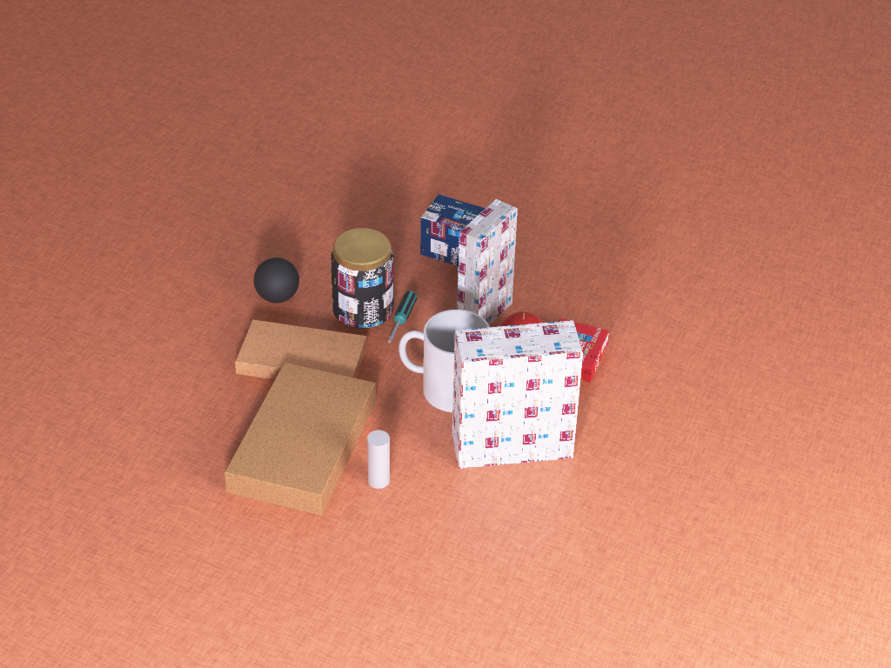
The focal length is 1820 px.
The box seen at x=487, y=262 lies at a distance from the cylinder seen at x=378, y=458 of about one foot.
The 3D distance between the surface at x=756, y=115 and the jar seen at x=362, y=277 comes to three feet.
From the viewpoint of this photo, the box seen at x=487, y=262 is eight feet away.
